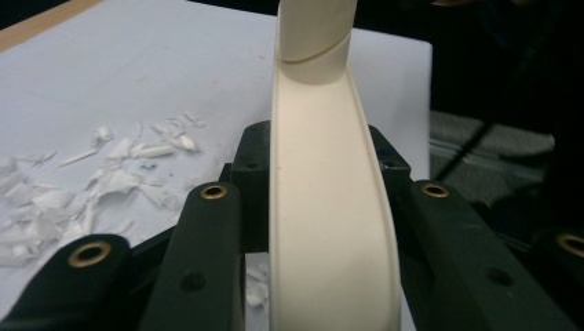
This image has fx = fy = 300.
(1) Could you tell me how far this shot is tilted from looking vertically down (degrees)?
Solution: 43
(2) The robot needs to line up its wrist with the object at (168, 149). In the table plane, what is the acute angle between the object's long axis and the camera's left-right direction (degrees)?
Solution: 17
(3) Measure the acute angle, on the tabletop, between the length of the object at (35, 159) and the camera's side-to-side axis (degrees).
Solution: 8
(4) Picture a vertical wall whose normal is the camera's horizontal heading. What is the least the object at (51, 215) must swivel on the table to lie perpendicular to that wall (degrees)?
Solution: 75
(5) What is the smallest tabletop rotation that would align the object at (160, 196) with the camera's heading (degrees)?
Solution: 63
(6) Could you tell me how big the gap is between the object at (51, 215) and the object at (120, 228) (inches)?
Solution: 1
